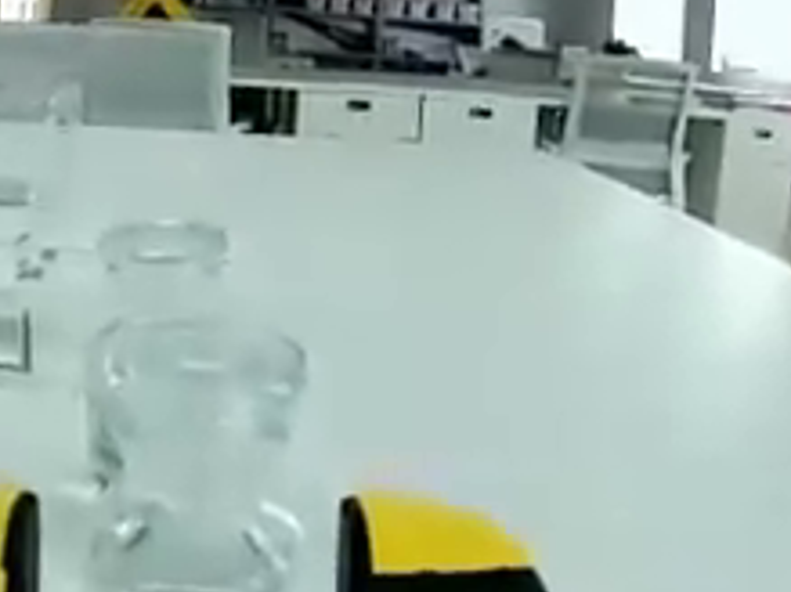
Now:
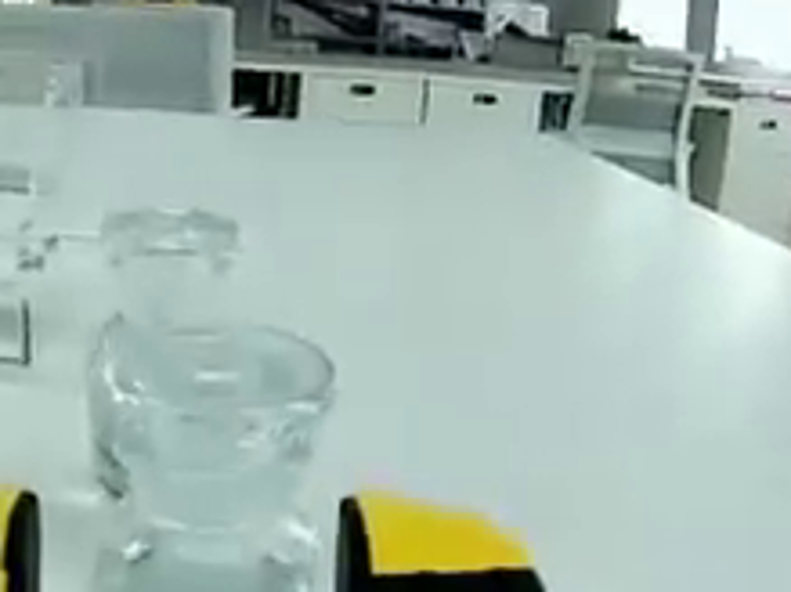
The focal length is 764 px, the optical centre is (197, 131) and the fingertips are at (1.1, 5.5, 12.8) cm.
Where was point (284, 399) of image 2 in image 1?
[261, 382]
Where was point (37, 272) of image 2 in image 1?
[37, 282]
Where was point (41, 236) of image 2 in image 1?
[40, 248]
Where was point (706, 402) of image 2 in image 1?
[699, 413]
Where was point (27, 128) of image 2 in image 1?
[28, 144]
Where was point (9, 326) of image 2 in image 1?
[10, 334]
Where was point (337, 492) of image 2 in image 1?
[337, 490]
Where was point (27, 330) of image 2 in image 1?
[27, 338]
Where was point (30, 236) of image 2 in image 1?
[29, 247]
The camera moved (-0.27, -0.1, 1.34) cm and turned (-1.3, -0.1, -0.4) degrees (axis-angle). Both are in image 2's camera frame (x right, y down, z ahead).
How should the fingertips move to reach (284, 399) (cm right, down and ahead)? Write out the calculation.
Match in image 1: (261, 382)
Lens distortion: small
Without the rotation = (261, 382) rotated by (1.3, 0.1, 0.4) degrees = (260, 363)
Shift in y = 363 - 399 = -36 px
Pixels from centre = 363 - 131 = 232 px
Depth = (focal length × move down - pixels from centre × move ahead) / shift = (764 × (-0.1) - 232 × 1.34) / (-36) = (-76.4 - 310.88) / (-36) = -387.28 / (-36) = 10.8 cm
Right of the camera ≈ 1.3 cm
Down from the camera ≈ 4.0 cm
Offset = (right, down, depth) - fingertips = (1.3, 4.0, 10.8) - (1.1, 5.5, 12.8) = (0.2, -1.5, -2.0) cm
Would the fingertips close on that exact spot? maybe
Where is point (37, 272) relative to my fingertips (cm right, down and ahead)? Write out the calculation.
Match in image 1: (37, 282)
Lens distortion: small
Without the rotation = (37, 282) rotated by (1.3, 0.1, 0.4) degrees = (38, 263)
Shift in y = 263 - 272 = -9 px, too small to triangulate
Depth ≈ 30.5 cm
Right of the camera ≈ -6.5 cm
Down from the camera ≈ 5.8 cm
Offset = (right, down, depth) - fingertips = (-6.5, 5.8, 30.5) - (1.1, 5.5, 12.8) = (-7.6, 0.3, 17.7) cm
Would the fingertips close on that exact spot? no
